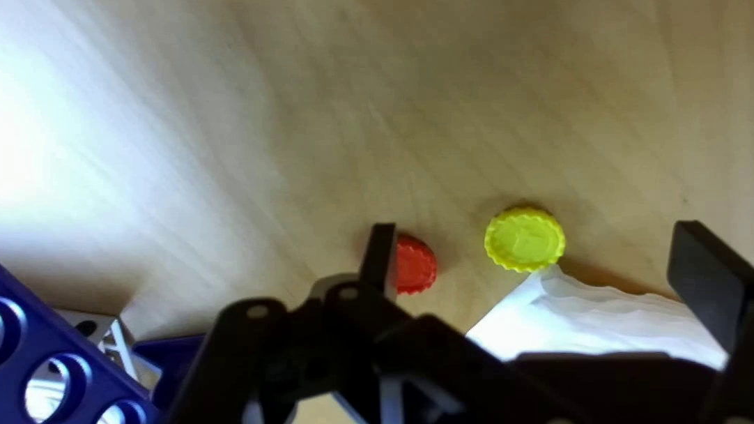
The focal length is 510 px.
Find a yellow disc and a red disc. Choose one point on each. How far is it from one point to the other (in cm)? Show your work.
Yellow disc: at (525, 238), depth ≈ 20.7 cm
Red disc: at (415, 266), depth ≈ 22.4 cm
Difference in the image plane ≈ 4.7 cm
Depth difference = 22.4 - 20.7 = 1.7 cm
Straight-line distance = √(difference in the image plane² + depth difference²) = √(4.7² + 1.7²) = 5.0 cm
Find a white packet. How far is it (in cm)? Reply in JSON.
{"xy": [605, 319], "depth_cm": 20.9}
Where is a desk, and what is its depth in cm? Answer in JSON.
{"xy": [479, 96], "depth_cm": 17.5}
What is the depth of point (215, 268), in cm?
24.9
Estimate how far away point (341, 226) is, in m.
0.221
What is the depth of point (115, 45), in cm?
18.1
